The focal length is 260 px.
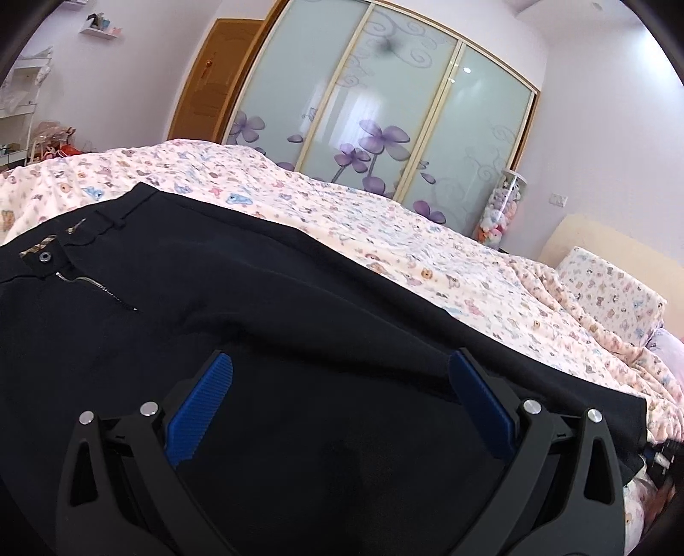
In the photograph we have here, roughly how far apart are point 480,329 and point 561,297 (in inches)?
32.41

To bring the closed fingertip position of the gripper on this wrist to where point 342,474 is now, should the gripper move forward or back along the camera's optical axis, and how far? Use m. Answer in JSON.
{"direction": "back", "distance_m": 0.020}

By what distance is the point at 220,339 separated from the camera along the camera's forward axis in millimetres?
160

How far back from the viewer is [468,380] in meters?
0.089

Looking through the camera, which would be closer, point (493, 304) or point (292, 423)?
point (292, 423)

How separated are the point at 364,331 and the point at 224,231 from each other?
223mm

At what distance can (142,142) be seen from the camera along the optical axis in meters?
1.936

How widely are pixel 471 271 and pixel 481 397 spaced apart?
0.700m

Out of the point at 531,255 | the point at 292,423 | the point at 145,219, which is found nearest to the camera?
the point at 292,423

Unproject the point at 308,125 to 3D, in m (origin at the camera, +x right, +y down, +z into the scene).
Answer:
(-0.273, -1.237, 1.834)

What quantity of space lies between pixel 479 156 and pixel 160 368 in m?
2.430

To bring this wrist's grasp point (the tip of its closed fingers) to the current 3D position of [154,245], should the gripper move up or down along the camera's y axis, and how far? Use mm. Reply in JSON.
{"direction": "up", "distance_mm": 69}

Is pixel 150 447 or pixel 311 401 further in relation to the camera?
pixel 311 401

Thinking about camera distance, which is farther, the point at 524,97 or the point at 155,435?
the point at 524,97

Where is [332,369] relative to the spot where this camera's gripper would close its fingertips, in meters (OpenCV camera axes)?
(-0.006, 0.028, 0.043)

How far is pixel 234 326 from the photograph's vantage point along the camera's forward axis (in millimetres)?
164

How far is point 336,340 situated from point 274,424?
0.243ft

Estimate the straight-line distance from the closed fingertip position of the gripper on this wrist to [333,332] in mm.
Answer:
52

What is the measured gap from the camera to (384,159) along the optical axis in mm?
1933

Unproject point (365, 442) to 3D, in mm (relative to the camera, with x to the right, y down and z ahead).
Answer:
(14, 95, 132)

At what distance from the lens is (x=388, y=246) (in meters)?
0.627

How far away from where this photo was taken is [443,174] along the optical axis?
1949 millimetres

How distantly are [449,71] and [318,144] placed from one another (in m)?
1.330

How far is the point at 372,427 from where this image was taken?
142mm

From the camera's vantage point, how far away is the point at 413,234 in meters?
0.919

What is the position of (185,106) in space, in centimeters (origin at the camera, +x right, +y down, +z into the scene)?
(-182.1, -200.8, 213.9)

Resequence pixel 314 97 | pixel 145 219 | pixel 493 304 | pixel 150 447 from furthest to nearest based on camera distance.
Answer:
pixel 314 97 > pixel 493 304 > pixel 145 219 > pixel 150 447
